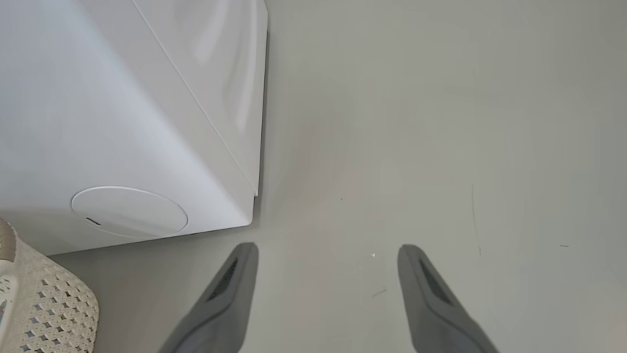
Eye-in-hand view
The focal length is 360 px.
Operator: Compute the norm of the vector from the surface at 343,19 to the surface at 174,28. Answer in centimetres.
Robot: approx 35.1 centimetres
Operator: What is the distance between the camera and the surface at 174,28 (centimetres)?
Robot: I'd say 26.8 centimetres.
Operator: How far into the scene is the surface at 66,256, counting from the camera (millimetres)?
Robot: Looks like 433 millimetres.
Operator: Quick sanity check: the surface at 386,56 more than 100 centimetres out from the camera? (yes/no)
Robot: No.
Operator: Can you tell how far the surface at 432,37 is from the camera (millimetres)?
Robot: Around 485 millimetres.
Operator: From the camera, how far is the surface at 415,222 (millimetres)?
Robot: The camera is 345 millimetres from the surface at 415,222.
